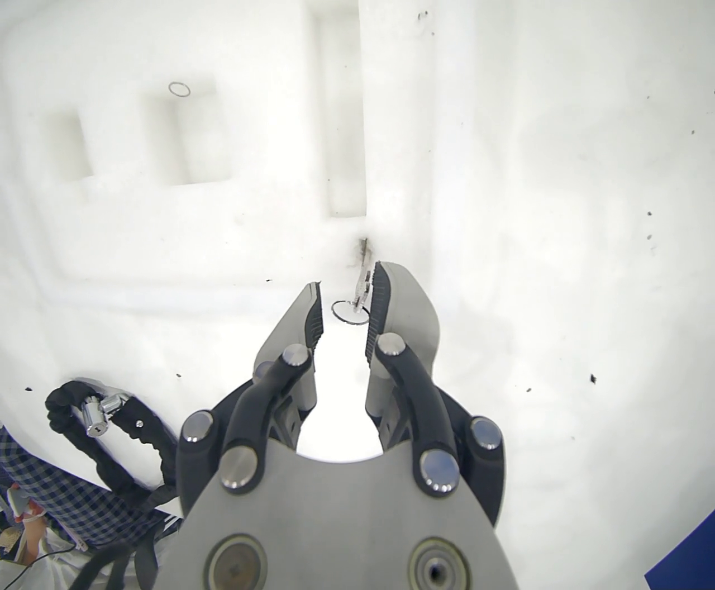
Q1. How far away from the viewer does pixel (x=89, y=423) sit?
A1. Depth: 25.4 centimetres.

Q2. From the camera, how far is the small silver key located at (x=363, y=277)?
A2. Roughly 14.8 centimetres.

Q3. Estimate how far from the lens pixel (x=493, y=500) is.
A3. Maybe 6.0 centimetres.

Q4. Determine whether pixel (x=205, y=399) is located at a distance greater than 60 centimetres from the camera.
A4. no

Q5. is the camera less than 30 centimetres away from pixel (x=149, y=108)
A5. yes

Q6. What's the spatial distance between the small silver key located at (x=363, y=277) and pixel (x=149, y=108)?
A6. ~14.8 centimetres

